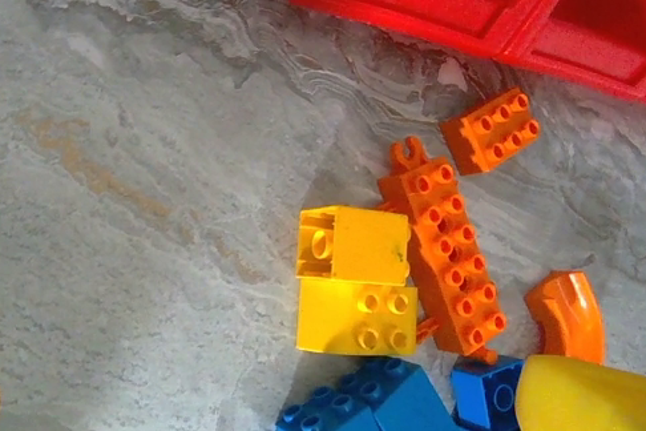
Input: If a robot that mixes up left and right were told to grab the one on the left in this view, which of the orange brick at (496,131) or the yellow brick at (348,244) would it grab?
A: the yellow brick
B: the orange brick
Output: B
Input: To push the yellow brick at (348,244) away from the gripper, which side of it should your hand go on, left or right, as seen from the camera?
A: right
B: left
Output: B
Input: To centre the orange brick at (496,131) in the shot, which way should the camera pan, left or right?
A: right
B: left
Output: A
